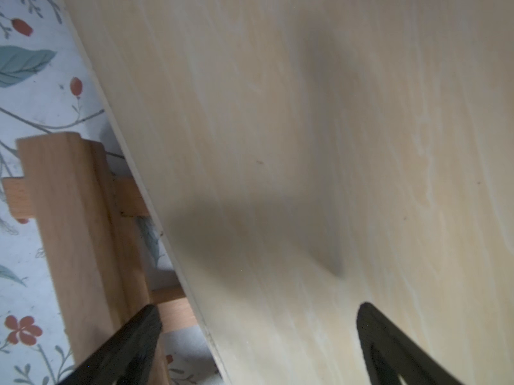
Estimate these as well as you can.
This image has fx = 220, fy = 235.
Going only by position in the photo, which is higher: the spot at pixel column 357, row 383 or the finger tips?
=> The finger tips.
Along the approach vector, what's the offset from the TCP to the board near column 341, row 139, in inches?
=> About 1.5 inches.
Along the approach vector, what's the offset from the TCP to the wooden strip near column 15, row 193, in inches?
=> About 1.1 inches.
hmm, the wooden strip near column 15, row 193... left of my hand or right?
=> Left.
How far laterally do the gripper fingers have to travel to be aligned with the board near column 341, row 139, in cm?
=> Right: 4.0 centimeters.
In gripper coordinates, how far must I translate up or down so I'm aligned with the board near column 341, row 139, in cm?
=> Up: 6.3 centimeters.
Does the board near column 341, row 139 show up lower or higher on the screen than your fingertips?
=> Higher.
